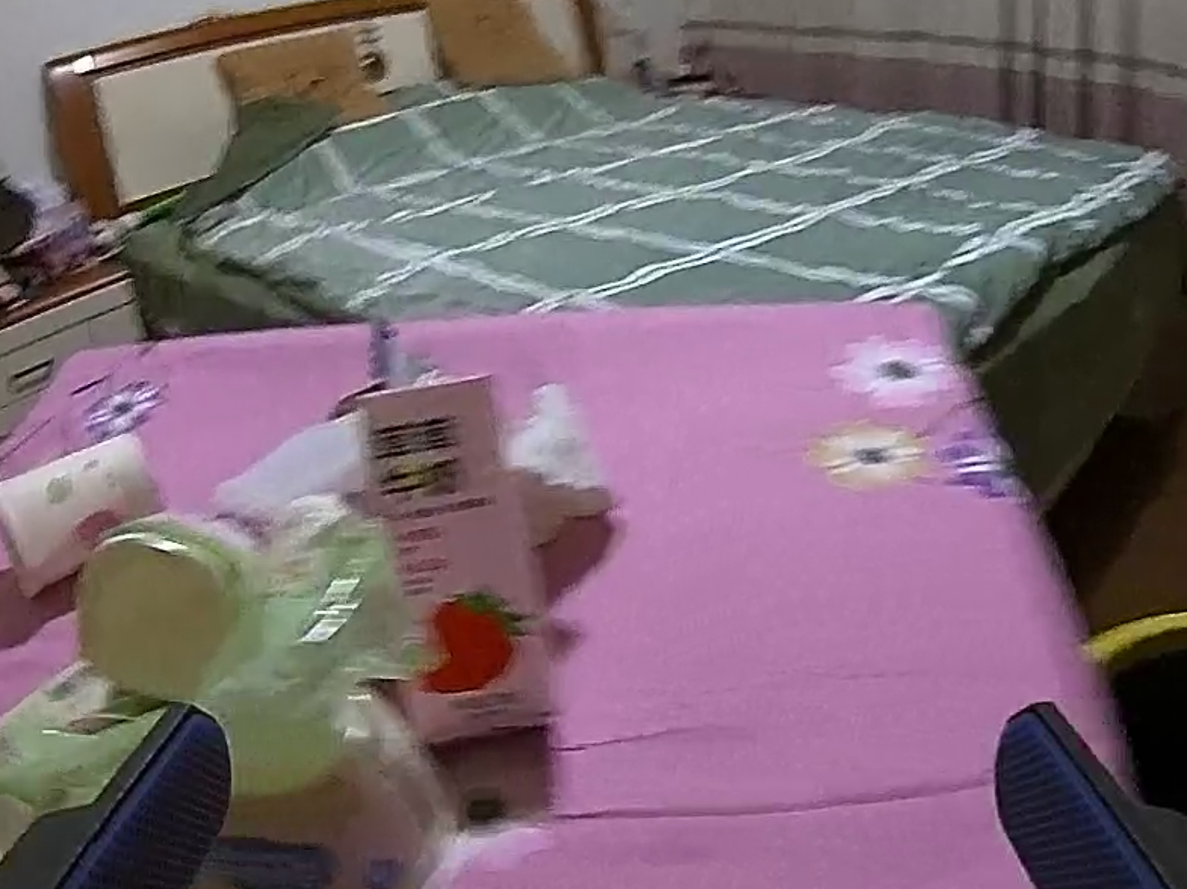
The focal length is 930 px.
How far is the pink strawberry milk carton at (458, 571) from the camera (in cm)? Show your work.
Actual size: about 12.4 cm
Edge pixels: (419, 385), (492, 731)
Apparent size = sqrt((492 - 419)^2 + (731 - 385)^2) = 354 px
Depth = focal length * actual size / apparent size = 930 * 12.4 / 354 = 32.6 cm
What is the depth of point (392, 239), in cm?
162.8
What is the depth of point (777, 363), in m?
0.560
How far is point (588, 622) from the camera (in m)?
0.379
